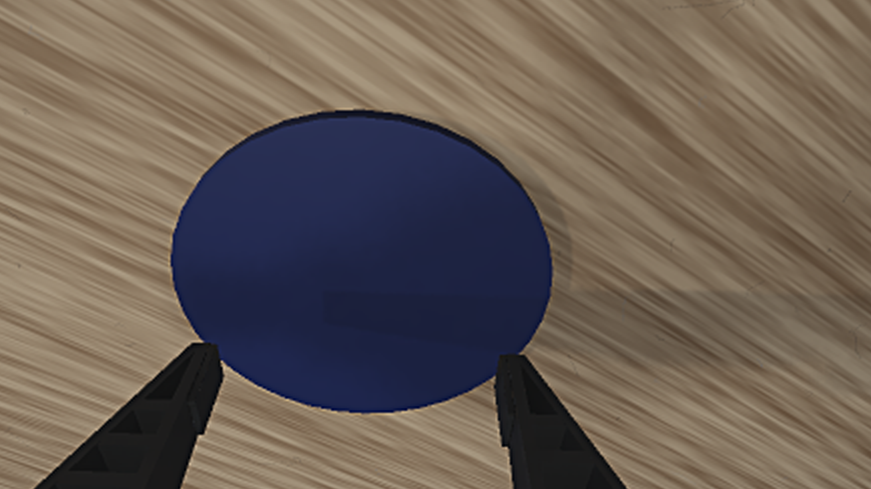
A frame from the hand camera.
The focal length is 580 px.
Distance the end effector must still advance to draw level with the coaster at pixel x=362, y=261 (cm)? Approx. 2.0 cm.
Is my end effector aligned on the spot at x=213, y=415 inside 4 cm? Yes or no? no
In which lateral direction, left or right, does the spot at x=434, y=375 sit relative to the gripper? Right, as far as I can tell.
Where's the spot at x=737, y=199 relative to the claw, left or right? Right, no doubt.
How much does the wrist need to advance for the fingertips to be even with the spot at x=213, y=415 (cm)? About 2.2 cm, forward only.
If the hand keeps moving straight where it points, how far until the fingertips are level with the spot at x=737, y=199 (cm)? The spot at x=737, y=199 is 2.6 cm ahead.
